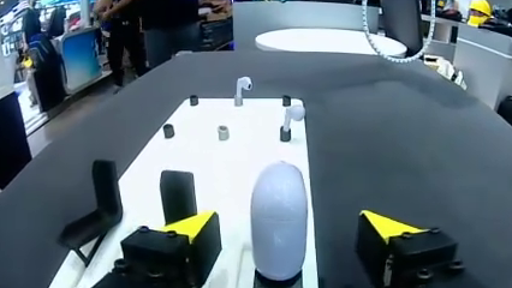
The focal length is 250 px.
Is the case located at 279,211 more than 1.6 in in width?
no
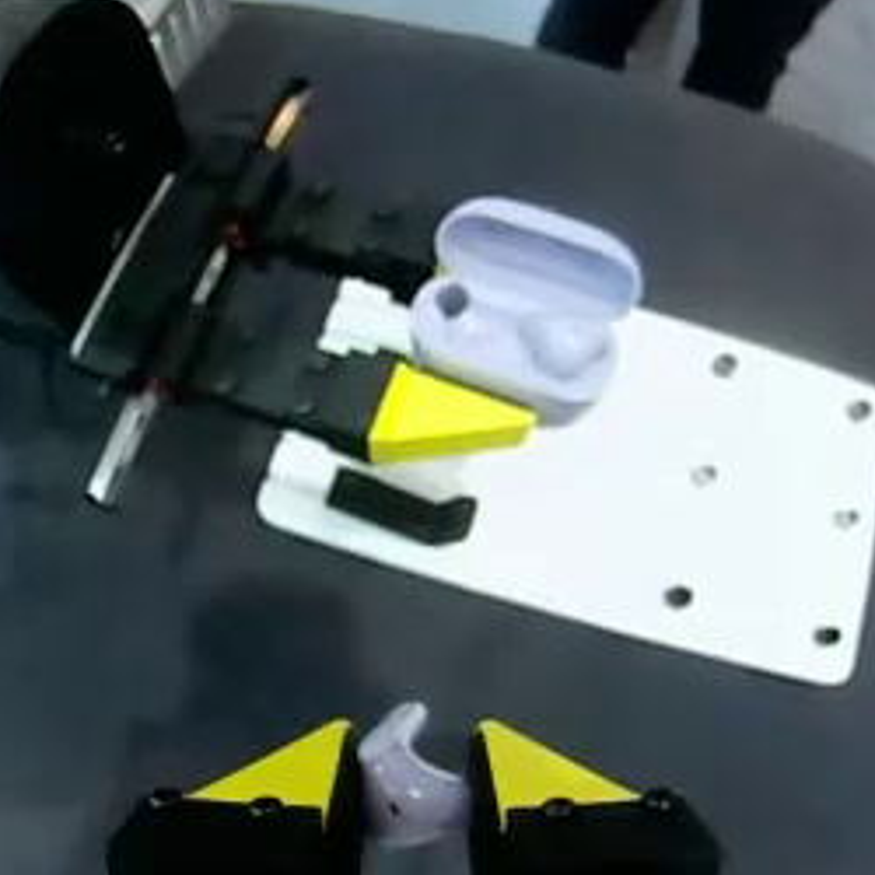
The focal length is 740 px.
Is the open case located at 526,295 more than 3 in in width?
no
